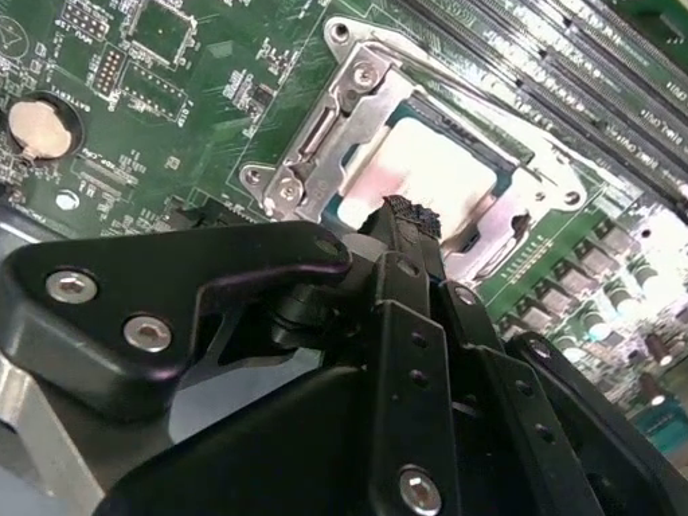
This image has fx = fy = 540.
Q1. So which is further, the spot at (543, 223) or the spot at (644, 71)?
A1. the spot at (543, 223)

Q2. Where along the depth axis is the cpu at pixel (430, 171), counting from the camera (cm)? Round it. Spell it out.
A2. seventeen centimetres

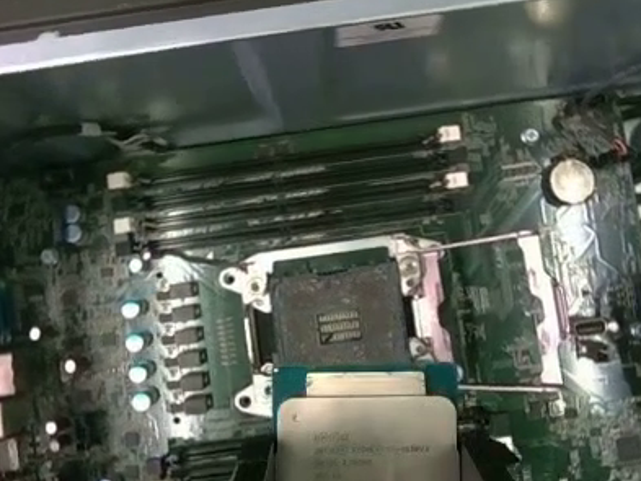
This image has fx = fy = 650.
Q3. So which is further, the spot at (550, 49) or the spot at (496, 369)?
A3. the spot at (496, 369)

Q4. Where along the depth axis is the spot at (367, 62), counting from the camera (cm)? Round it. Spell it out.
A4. twenty-two centimetres

